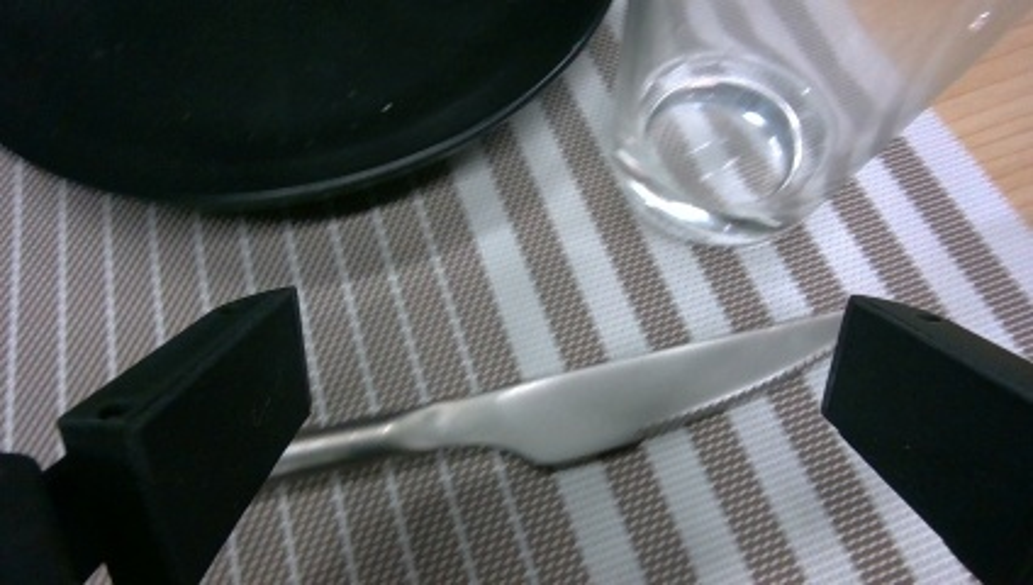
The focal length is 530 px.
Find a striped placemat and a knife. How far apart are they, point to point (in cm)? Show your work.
Striped placemat: pixel (493, 283), depth: about 14.5 cm
Knife: pixel (556, 420), depth: about 12.7 cm
Difference across the image: about 3.7 cm
Depth difference = 14.5 - 12.7 = 1.8 cm
Straight-line distance = sqrt(difference across the image^2 + depth difference^2) = sqrt(3.7^2 + 1.8^2) = 4.1 cm
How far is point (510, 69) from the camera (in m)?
0.15
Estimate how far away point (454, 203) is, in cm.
15.6
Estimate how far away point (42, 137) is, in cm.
14.1
